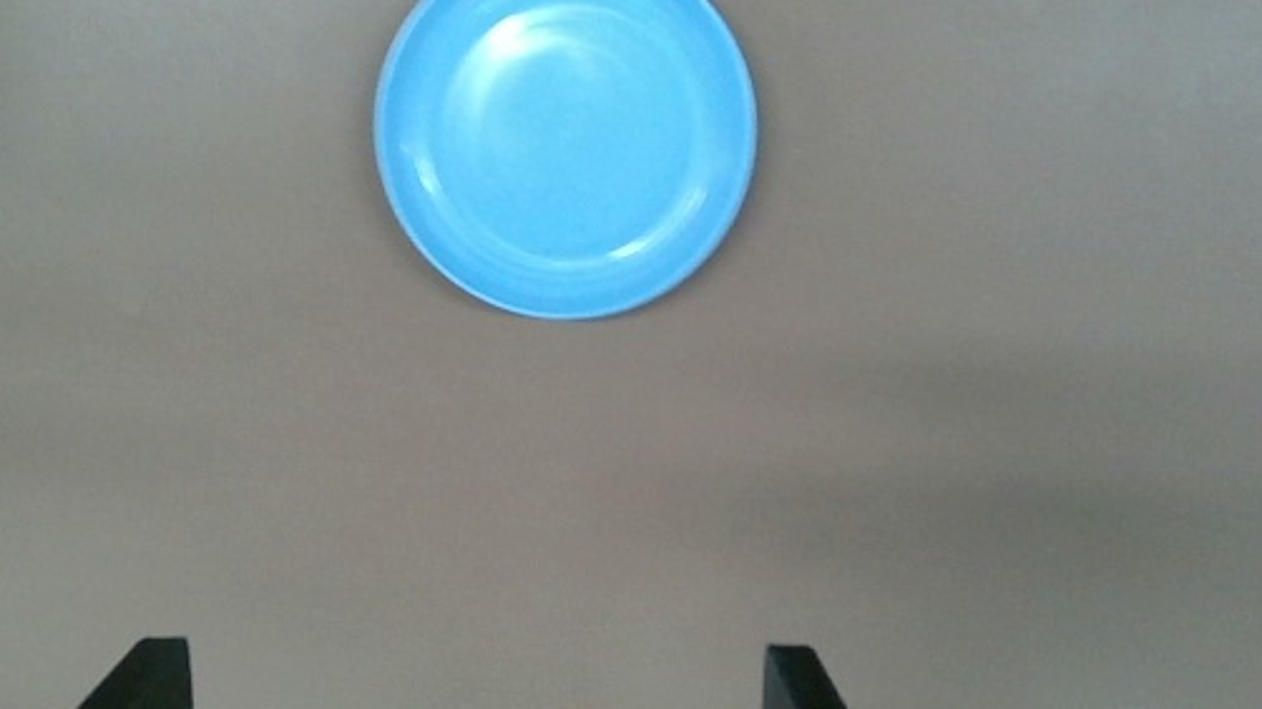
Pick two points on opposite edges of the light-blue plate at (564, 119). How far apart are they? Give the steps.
True span ≈ 20.2 cm
Edges: (375, 128), (755, 128)
Span in pixels = 755 - 375 = 380 px
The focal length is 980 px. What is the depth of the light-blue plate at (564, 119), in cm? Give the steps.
Distance from the camera = focal length · true span / span in pixels = 980 · 20.2 / 380 = 52.1 cm
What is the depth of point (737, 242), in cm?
54.4
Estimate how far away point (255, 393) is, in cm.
57.9
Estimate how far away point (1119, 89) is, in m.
0.52
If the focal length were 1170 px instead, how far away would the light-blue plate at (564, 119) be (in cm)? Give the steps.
Distance from the camera = focal length · true span / span in pixels = 1170 · 20.2 / 380 = 62.2 cm
